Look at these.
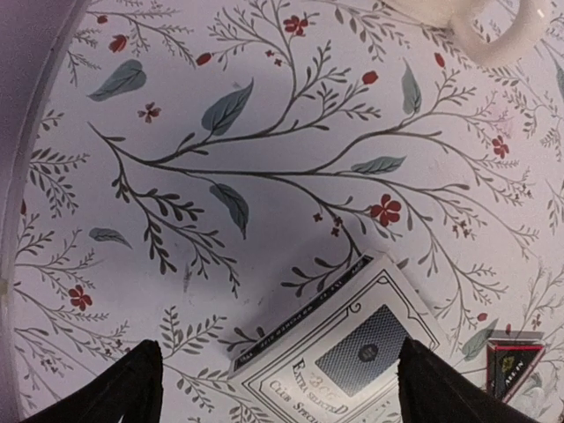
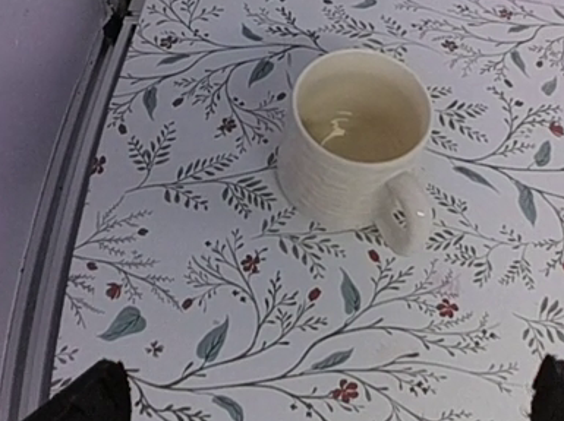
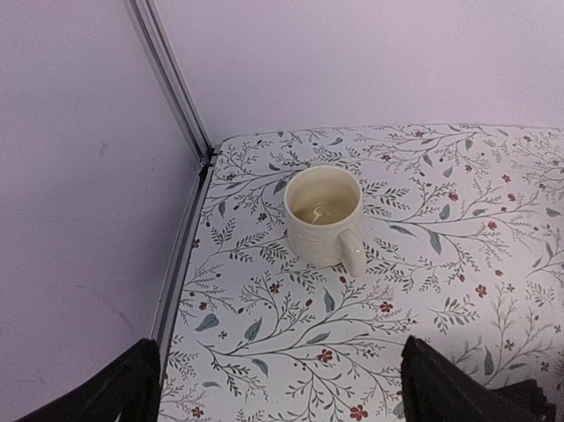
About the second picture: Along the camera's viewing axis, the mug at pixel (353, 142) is 37.3 centimetres out.
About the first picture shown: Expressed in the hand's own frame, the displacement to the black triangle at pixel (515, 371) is 16.3 centimetres to the right, 7.6 centimetres down and 1.7 centimetres forward.
